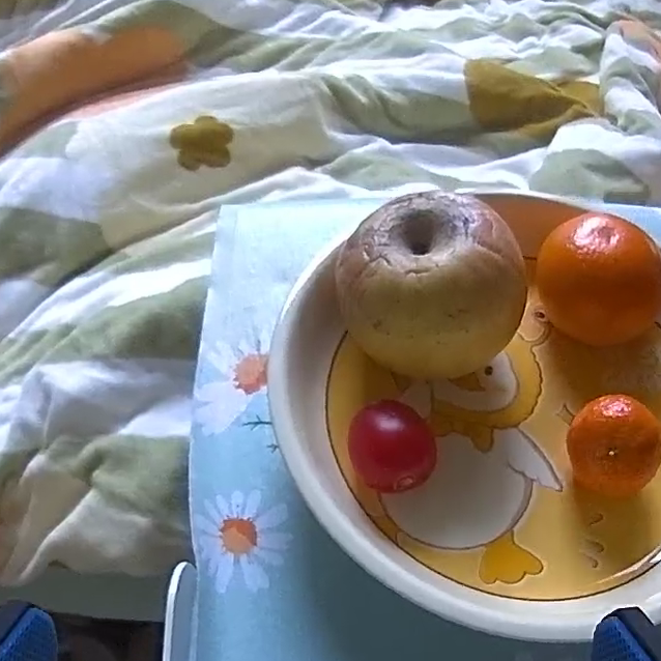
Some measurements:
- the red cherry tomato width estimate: 3.1 cm
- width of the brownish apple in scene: 6.8 cm
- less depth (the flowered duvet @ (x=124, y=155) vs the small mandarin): the small mandarin
